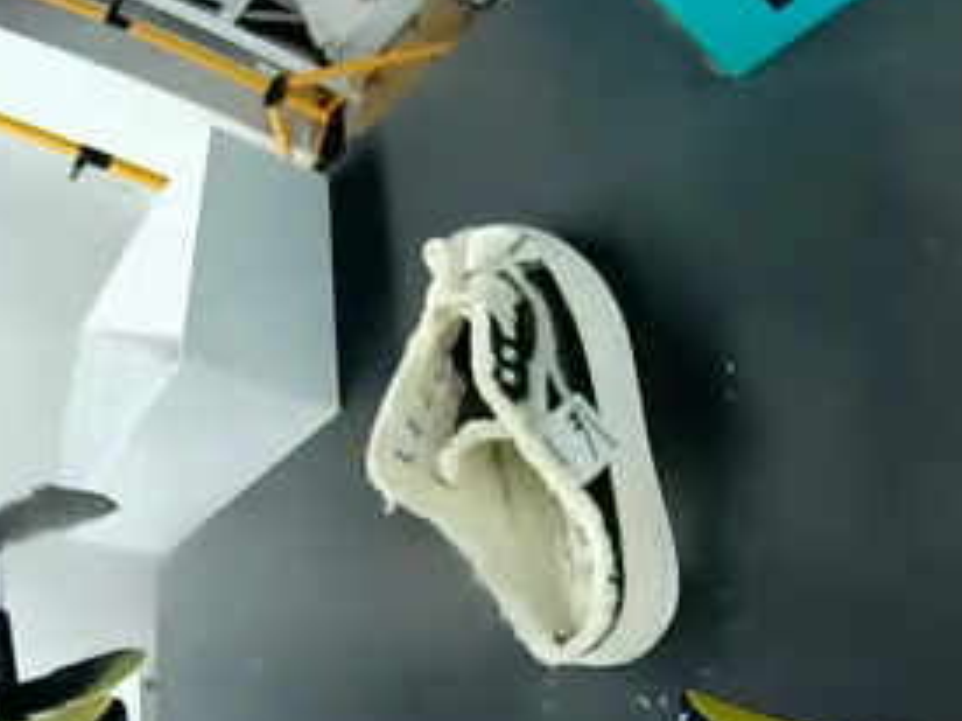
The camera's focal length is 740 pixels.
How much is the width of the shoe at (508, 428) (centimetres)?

13.6 centimetres

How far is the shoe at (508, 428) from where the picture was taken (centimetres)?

30.8 centimetres

